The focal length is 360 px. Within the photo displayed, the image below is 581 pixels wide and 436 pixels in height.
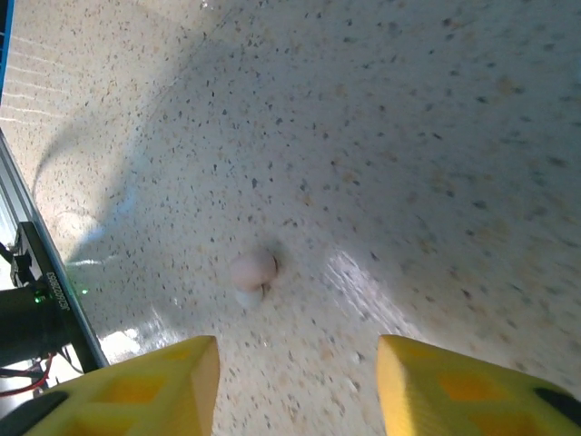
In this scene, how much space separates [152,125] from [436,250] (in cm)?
17.2

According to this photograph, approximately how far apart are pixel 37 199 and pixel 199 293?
25.7cm

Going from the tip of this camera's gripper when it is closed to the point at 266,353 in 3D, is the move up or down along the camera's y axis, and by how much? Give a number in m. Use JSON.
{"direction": "down", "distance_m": 0.024}

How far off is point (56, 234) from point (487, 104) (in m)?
0.34

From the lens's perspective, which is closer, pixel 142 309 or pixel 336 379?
pixel 336 379

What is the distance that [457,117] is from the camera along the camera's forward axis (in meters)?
0.10

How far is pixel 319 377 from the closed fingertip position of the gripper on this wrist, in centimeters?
5.5

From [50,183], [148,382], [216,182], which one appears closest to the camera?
[148,382]

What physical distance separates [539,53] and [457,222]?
0.05 metres

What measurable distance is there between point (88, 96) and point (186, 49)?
122 millimetres

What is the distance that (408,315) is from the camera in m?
0.12

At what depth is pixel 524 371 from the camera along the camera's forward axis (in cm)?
9.7

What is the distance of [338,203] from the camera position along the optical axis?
13.1cm

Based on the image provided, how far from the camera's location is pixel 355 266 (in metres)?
0.13

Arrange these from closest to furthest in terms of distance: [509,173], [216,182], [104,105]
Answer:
[509,173], [216,182], [104,105]

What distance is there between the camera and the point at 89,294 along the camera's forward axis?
27.3cm

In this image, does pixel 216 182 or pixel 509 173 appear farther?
pixel 216 182

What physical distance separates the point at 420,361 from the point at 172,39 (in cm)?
19.6

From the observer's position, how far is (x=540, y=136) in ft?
0.30

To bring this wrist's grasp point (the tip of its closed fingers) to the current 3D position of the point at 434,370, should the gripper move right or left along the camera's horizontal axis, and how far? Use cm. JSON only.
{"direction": "right", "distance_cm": 2.7}

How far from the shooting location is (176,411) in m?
0.06

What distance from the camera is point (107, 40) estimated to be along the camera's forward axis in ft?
0.78

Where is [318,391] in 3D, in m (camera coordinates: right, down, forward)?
(0.010, 0.067, 0.141)

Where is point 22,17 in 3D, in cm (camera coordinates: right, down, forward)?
(-26.2, -19.8, 34.3)

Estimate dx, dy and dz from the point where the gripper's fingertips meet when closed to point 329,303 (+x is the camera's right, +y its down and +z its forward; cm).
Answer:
(1.3, -0.3, 4.2)

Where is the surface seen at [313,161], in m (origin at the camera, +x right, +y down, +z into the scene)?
(0.008, -0.023, 0.137)

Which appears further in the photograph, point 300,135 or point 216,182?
point 216,182
